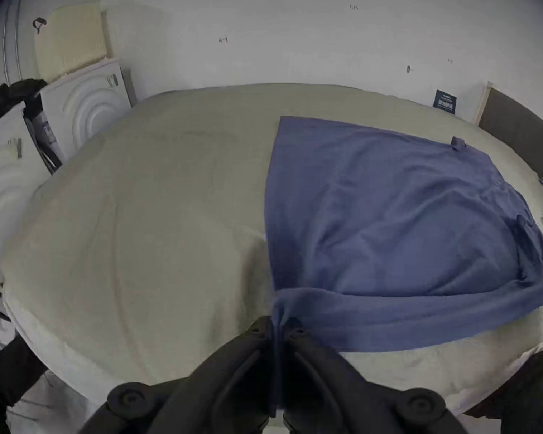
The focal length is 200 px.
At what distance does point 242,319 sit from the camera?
0.513 ft

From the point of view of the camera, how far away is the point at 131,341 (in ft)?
0.45

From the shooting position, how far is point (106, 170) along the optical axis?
35.1 centimetres

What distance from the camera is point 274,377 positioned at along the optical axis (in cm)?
7.7

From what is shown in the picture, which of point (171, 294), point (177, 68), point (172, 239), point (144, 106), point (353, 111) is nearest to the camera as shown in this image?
point (171, 294)

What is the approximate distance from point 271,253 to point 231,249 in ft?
0.14

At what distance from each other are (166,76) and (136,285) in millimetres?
1259

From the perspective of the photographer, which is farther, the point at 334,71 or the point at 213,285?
the point at 334,71

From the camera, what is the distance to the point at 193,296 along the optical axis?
0.17 meters

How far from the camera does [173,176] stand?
29.8 centimetres

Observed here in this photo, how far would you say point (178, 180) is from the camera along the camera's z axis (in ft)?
0.95

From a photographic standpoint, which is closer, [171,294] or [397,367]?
[397,367]

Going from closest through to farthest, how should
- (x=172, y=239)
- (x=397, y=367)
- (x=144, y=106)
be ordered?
(x=397, y=367) → (x=172, y=239) → (x=144, y=106)

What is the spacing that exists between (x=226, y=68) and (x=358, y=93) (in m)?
0.69

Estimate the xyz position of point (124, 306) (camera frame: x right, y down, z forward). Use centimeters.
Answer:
(-15.4, 8.8, 16.1)

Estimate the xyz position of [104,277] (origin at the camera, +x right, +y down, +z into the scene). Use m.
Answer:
(-0.201, 0.066, 0.182)

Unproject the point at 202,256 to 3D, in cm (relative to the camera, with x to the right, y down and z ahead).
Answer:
(-7.2, 4.0, 20.0)

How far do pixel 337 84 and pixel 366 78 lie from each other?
0.534 feet

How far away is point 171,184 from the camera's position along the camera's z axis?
0.28m

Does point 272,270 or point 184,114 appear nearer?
point 272,270

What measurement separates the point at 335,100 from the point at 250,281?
670mm

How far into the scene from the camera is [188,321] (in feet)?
0.51

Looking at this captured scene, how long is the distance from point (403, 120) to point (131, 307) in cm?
76.1
